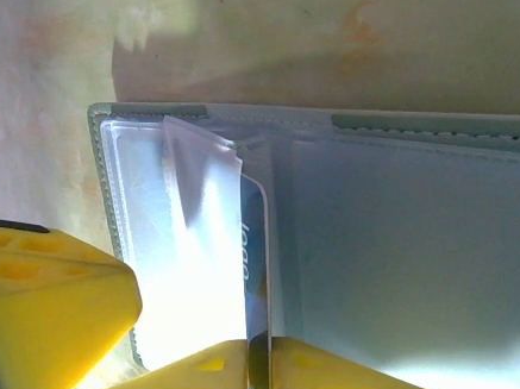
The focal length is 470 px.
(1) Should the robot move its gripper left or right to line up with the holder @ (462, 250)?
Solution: right
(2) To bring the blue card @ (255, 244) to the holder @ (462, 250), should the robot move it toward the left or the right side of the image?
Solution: right
